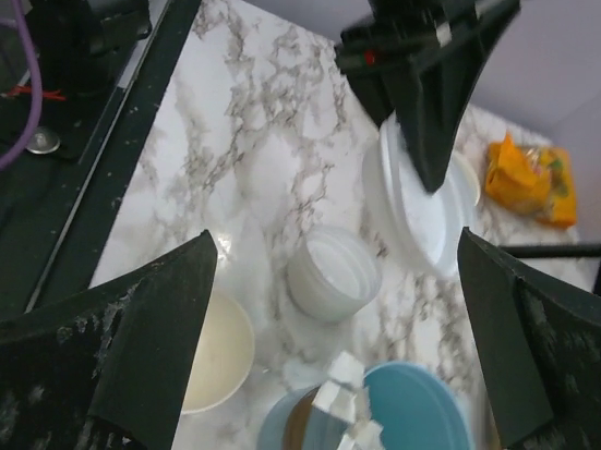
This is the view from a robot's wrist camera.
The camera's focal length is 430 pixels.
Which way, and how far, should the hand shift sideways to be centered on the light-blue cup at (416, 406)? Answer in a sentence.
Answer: It comes to 55 mm to the right.
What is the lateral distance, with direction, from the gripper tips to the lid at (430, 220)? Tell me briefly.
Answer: Best guess: 52 mm to the right.
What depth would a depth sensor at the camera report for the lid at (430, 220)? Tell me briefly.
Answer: 246 mm.
